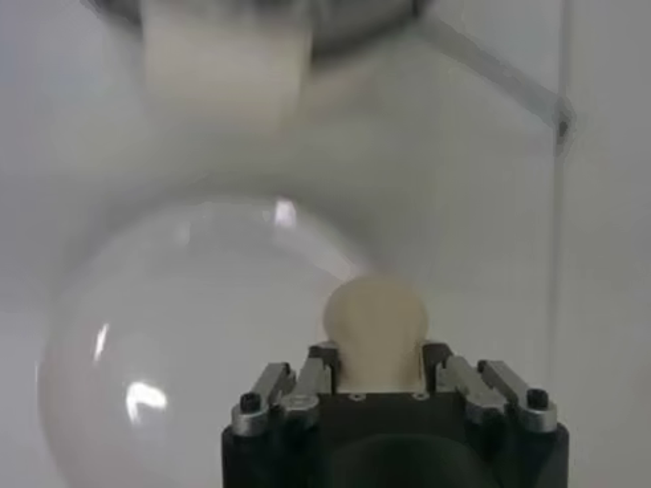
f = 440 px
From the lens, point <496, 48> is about 18.4 inches away.
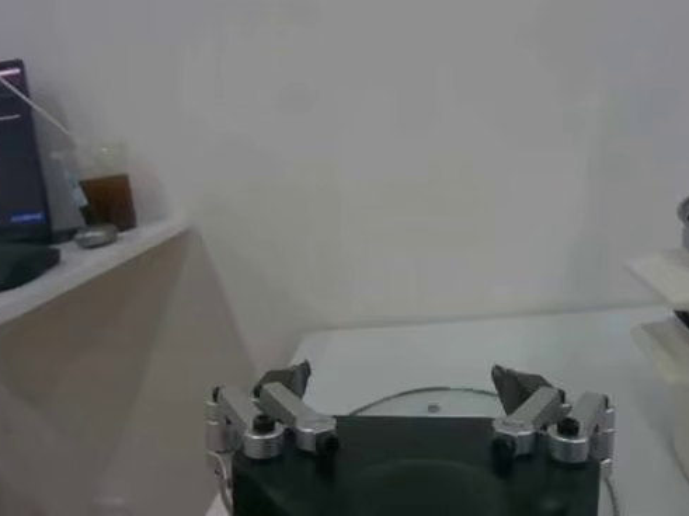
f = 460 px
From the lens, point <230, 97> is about 26.8 inches away.
